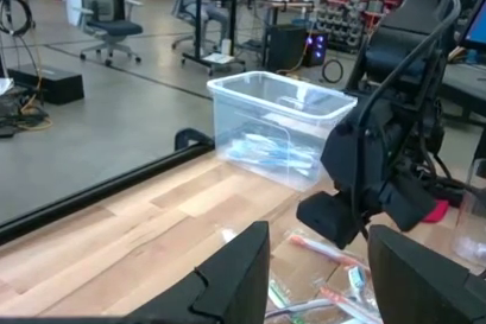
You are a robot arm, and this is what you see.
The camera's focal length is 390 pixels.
Does the toothbrush at (357, 277) lie closer than 0.2 m to the tips of the claw? (Y/N)
Answer:
N
